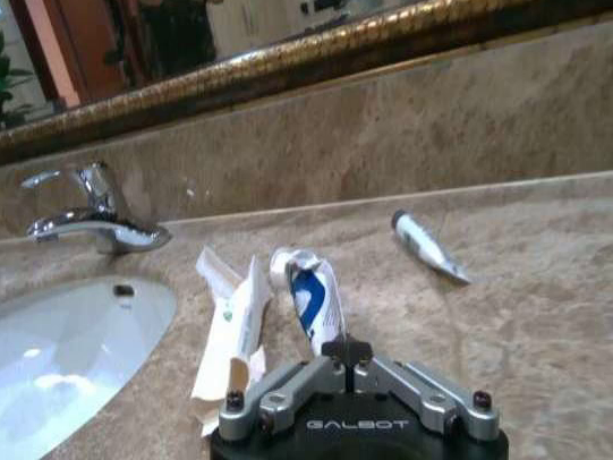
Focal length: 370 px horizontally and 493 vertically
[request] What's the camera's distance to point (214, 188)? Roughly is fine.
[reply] ~61 centimeters
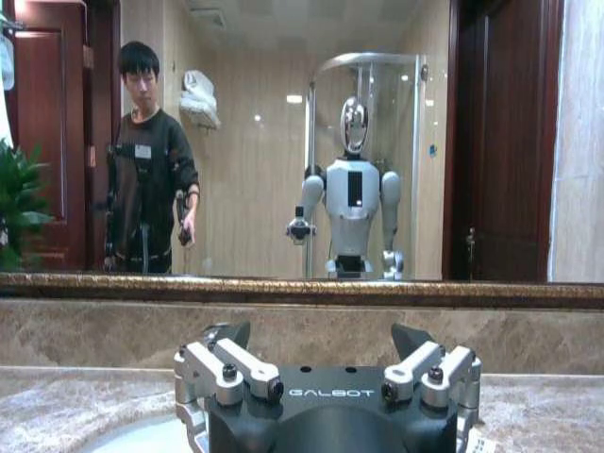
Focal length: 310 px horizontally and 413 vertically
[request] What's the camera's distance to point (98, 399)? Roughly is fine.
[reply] ~55 centimeters
